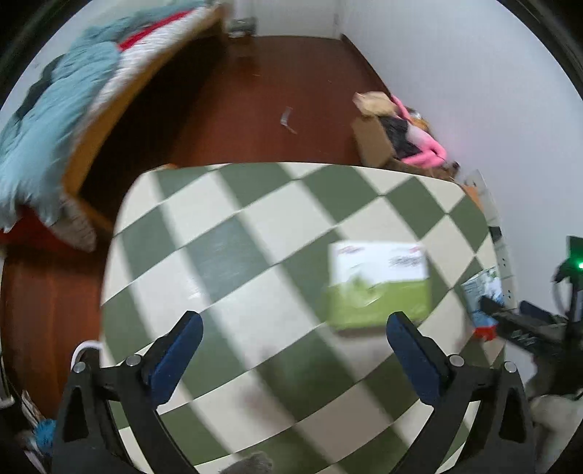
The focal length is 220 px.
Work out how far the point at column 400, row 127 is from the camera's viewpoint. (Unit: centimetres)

69.1 cm

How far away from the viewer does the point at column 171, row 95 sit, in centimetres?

99.2 cm

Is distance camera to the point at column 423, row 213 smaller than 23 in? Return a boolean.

true

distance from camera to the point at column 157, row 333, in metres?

0.201 m

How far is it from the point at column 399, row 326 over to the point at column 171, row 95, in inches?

61.0 in

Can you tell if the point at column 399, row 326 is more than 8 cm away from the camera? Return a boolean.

true

